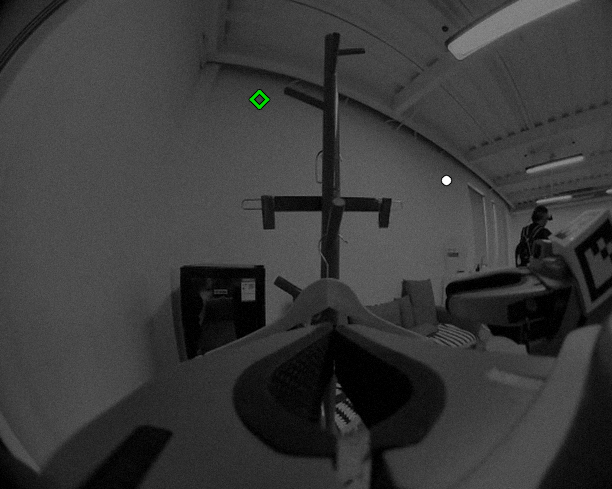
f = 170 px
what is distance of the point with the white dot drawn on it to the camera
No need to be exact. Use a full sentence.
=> Along the camera's viewing axis, the point with the white dot drawn on it is 208 centimeters out.
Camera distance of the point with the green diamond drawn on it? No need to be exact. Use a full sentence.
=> The scene depth at the point with the green diamond drawn on it is 125 centimeters.
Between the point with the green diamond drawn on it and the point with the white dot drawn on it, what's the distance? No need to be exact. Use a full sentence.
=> The estimated distance from the point with the white dot drawn on it to the point with the green diamond drawn on it is 273 centimeters.
